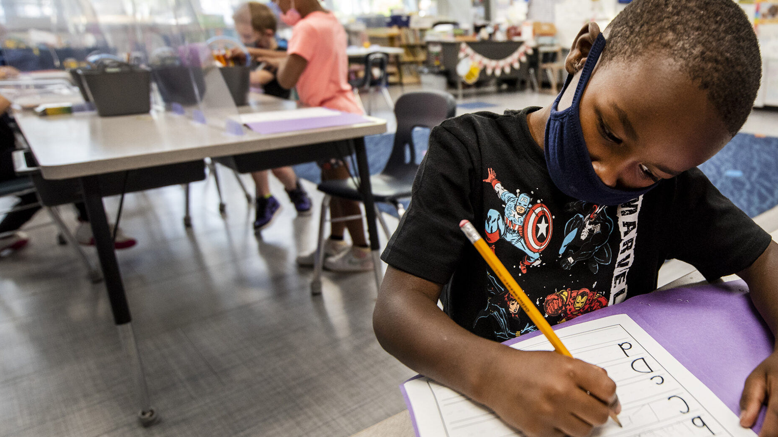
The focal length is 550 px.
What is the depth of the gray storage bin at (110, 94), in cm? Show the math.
Opposite edges: (82, 92), (150, 92)
Actual size ≈ 26.0 cm
Apparent size = 150 - 82 = 68 px
Depth = focal length × actual size / apparent size = 550 × 26.0 / 68 = 210.3 cm
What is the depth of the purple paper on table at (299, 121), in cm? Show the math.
Opposite edges: (250, 128), (363, 115)
Actual size ≈ 35.9 cm
Apparent size = √((363 - 250)² + (128 - 115)²) = 114 px
Depth = focal length × actual size / apparent size = 550 × 35.9 / 114 = 173.2 cm
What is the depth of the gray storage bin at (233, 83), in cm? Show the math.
Opposite edges: (237, 65), (237, 106)
Actual size ≈ 16.7 cm
Apparent size = 106 - 65 = 41 px
Depth = focal length × actual size / apparent size = 550 × 16.7 / 41 = 224.0 cm
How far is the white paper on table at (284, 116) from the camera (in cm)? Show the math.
Opposite edges: (238, 121), (338, 111)
Actual size ≈ 34.8 cm
Apparent size = √((338 - 238)² + (121 - 111)²) = 100 px
Depth = focal length × actual size / apparent size = 550 × 34.8 / 100 = 191.4 cm
